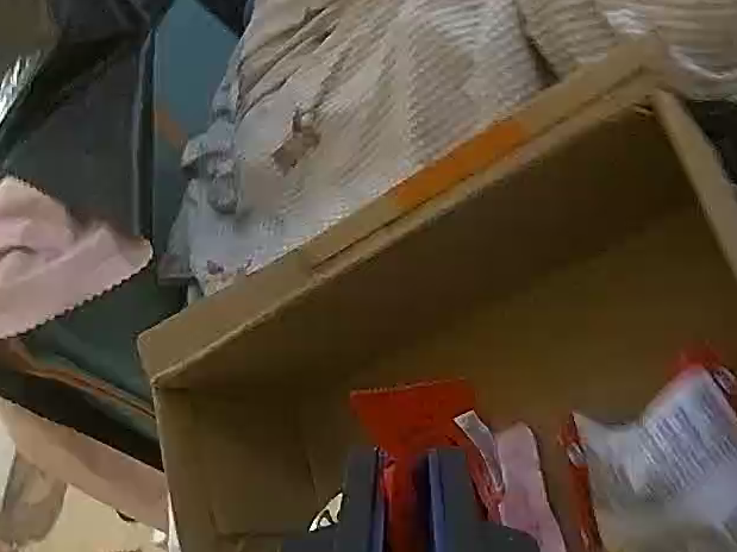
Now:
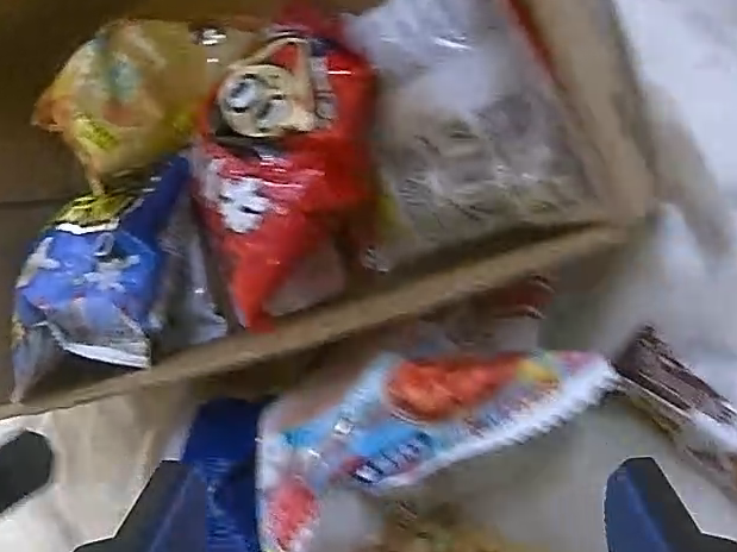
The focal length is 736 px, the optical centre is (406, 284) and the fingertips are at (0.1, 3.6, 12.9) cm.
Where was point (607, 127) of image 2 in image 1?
out of view
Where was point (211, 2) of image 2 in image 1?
[460, 372]
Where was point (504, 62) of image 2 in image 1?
out of view
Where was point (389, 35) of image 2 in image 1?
[646, 457]
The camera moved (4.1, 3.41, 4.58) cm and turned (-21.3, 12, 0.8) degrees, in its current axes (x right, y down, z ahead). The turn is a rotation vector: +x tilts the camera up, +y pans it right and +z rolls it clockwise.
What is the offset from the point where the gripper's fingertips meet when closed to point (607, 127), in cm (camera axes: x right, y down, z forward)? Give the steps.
In image 1: out of view, so can't triangulate
Depth ≈ 16.9 cm
Right of the camera ≈ 4.8 cm
Down from the camera ≈ -3.8 cm
Offset = (right, down, depth) - fingertips = (4.8, -3.8, 16.9) - (0.1, 3.6, 12.9) = (4.7, -7.4, 4.0) cm
Between the fingers? no
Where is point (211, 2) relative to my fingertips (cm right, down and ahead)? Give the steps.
In image 1: (460, 372)
Lens distortion: too large to triangulate
Depth ≈ 30.9 cm
Right of the camera ≈ -8.9 cm
Down from the camera ≈ -12.8 cm
Offset = (right, down, depth) - fingertips = (-8.9, -12.8, 30.9) - (0.1, 3.6, 12.9) = (-9.0, -16.4, 18.0) cm
Between the fingers? no
